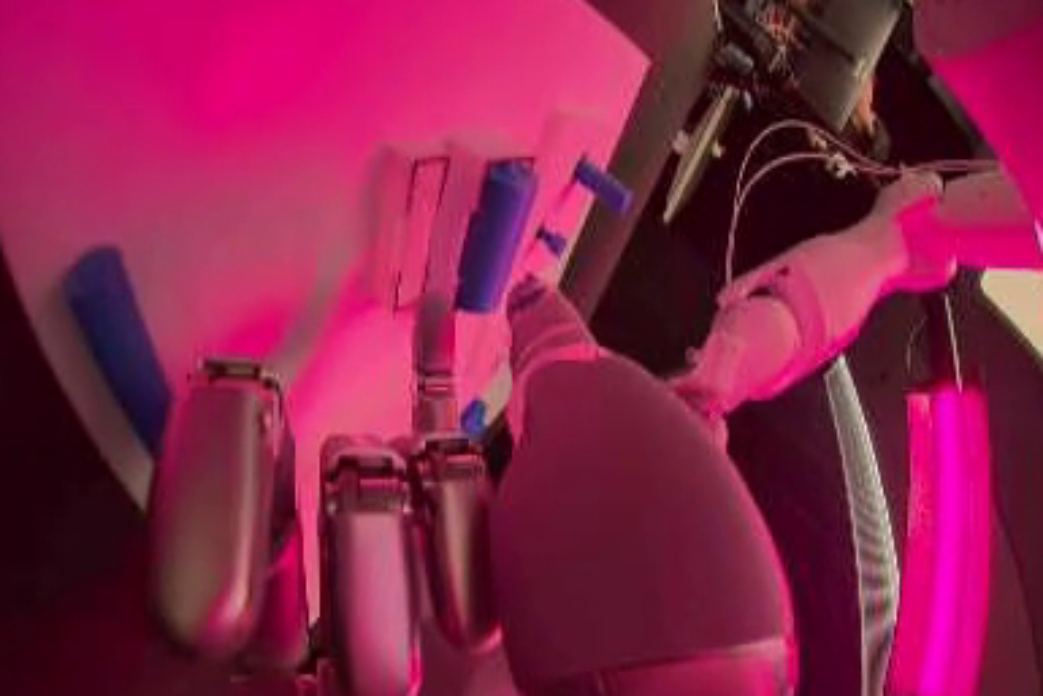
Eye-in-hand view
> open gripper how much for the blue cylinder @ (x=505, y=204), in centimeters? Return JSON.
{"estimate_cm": 2.3}
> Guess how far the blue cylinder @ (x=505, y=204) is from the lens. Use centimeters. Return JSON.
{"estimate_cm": 13.8}
